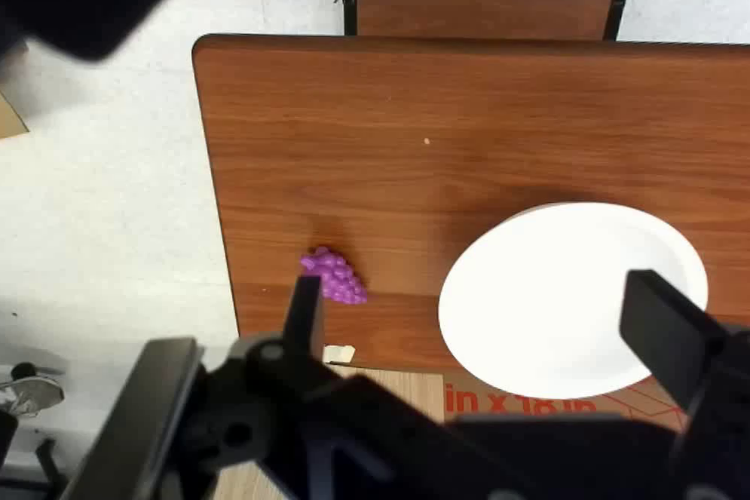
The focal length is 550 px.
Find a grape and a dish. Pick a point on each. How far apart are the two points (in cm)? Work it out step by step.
Grape: pixel (341, 277), depth ≈ 50.4 cm
Dish: pixel (552, 311), depth ≈ 53.5 cm
Gap across the image ≈ 20.6 cm
Depth gap = 53.5 - 50.4 = 3.1 cm
Distance = √(gap across the image² + depth gap²) = √(20.6² + 3.1²) = 20.8 cm
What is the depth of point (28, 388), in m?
1.886
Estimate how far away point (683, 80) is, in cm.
41.6
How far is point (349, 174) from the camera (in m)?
0.481
